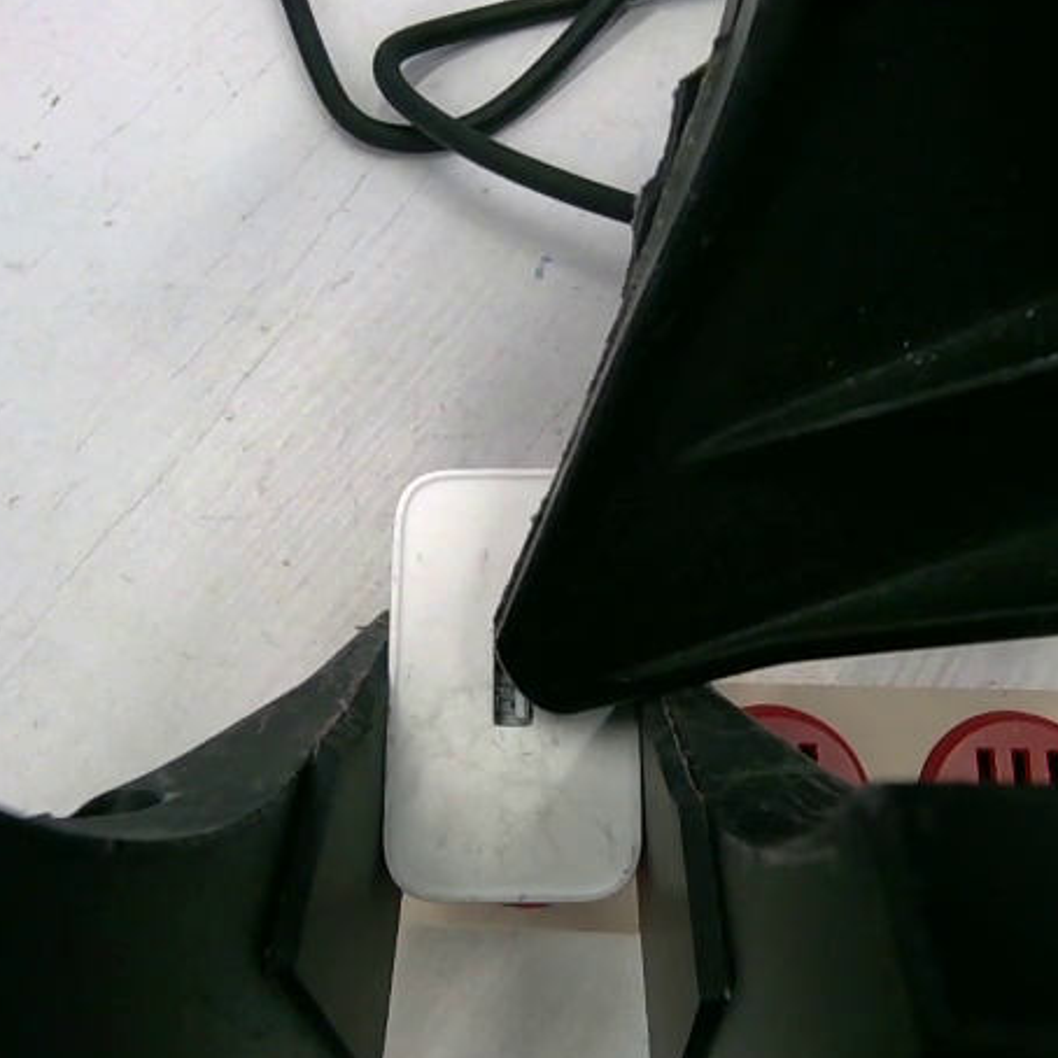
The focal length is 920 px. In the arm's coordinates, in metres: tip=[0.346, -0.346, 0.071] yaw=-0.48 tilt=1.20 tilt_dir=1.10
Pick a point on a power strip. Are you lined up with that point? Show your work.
Power strip: pixel (1010, 751)
Going straight down, the gripper lands at: (541, 692)
Error right in the image: about 0.087 m
Error up in the image: about -0.016 m
Image right, in the arm's axes = (cos(yaw), sin(yaw)) = (cos(-0.48), sin(-0.48)) = (0.887, -0.462)
Image up, in the arm's axes = (-sin(yaw), cos(yaw)) = (0.462, 0.887)
Move = error right * image right + error up * image up = 0.087 * (0.887, -0.462) + (-0.016) * (0.462, 0.887) = (0.070, -0.054) m
Goal = tip + move = (0.346, -0.346) + (0.070, -0.054) = (0.416, -0.400) m
Distance to move = sqrt(0.070^2 + (-0.054)^2) = 0.088 m
Lined up (within 0.02 m)? 0.088 >= 0.02, so no
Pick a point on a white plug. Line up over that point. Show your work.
White plug: pixel (509, 751)
Going straight down, the gripper lands at: (541, 692)
Error right in the image: about -0.001 m
Error up in the image: about -0.021 m
Image right, in the arm's axes = (cos(yaw), sin(yaw)) = (cos(-0.48), sin(-0.48)) = (0.887, -0.462)
Image up, in the arm's axes = (-sin(yaw), cos(yaw)) = (0.462, 0.887)
Move = error right * image right + error up * image up = -0.001 * (0.887, -0.462) + (-0.021) * (0.462, 0.887) = (-0.011, -0.018) m
Goal = tip + move = (0.346, -0.346) + (-0.011, -0.018) = (0.335, -0.364) m
Distance to move = sqrt((-0.011)^2 + (-0.018)^2) = 0.021 m
Lined up already (within 0.02 m)? 0.021 >= 0.02, so no
